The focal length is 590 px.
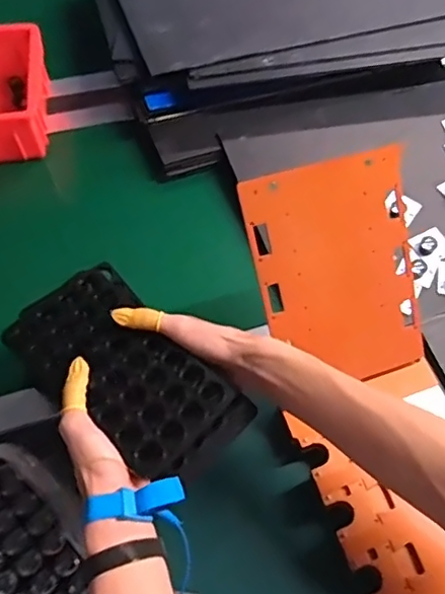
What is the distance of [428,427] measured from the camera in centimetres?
46.0

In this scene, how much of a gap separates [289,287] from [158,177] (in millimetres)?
341

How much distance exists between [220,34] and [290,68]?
0.114 m

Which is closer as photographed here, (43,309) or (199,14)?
(43,309)

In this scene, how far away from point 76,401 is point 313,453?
0.244 metres

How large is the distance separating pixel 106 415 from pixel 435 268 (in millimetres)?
433

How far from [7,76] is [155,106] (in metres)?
0.253

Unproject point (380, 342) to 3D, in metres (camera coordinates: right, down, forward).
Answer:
(0.168, 0.048, 0.613)

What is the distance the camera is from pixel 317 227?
554 millimetres

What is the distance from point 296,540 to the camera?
1.921 ft

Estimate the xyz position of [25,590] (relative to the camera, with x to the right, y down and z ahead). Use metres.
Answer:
(-0.165, 0.251, 0.546)

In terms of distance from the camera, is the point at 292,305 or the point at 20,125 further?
the point at 20,125

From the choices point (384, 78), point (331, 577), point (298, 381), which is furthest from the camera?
point (384, 78)

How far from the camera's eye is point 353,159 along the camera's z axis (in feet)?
1.785

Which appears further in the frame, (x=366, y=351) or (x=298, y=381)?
(x=366, y=351)

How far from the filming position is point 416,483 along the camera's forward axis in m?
0.454

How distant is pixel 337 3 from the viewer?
2.964 ft

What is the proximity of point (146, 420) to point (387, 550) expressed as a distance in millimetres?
251

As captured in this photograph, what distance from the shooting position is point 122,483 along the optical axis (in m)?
0.491

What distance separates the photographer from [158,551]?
1.582 ft

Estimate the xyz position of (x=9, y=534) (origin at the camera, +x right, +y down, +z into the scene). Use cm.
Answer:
(-18.8, 21.3, 57.3)

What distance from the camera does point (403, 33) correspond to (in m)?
0.865

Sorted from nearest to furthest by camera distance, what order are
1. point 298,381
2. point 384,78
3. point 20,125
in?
1. point 298,381
2. point 20,125
3. point 384,78
